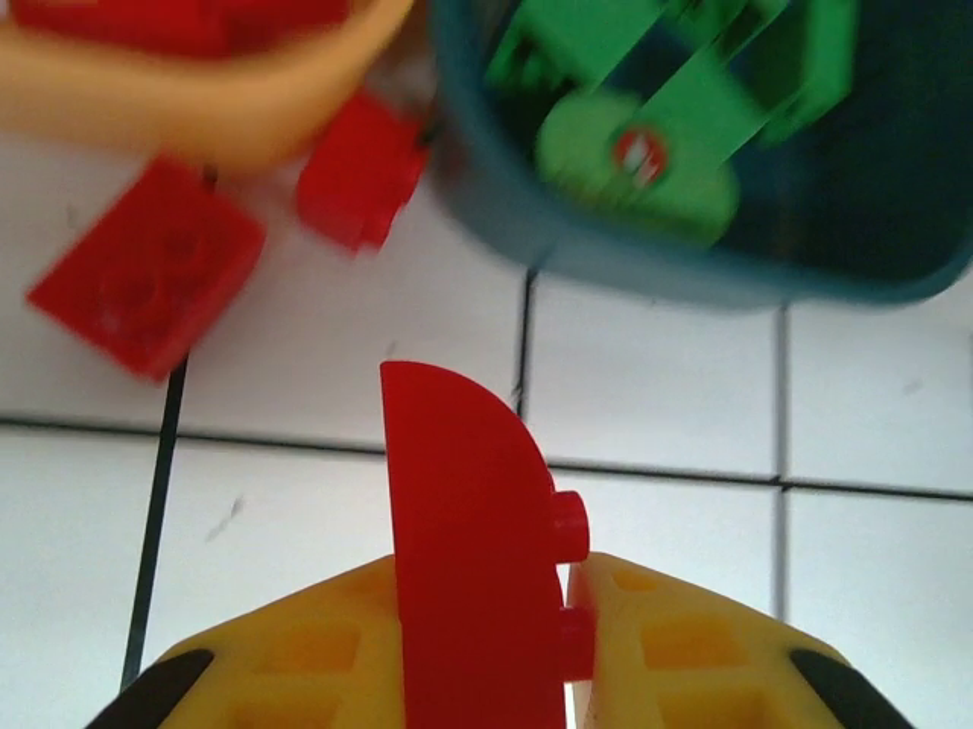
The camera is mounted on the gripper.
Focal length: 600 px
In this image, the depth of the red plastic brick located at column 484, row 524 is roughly 70 mm.
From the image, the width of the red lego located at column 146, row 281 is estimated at 46 mm.
